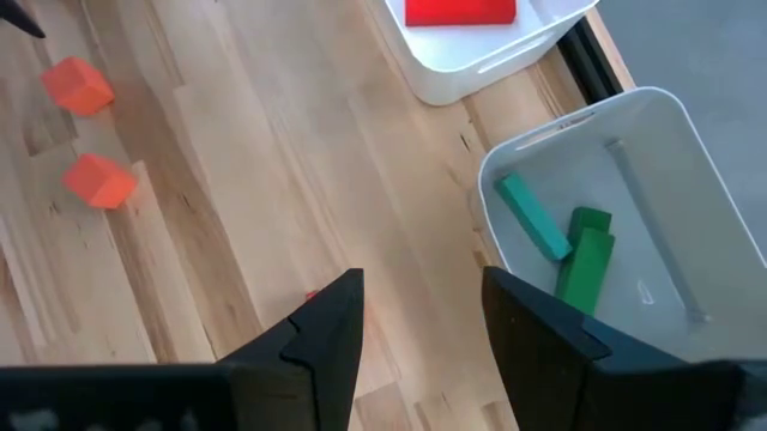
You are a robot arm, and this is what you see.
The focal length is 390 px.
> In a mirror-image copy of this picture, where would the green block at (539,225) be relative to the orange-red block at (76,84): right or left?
left
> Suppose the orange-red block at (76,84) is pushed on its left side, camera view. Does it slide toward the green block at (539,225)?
yes
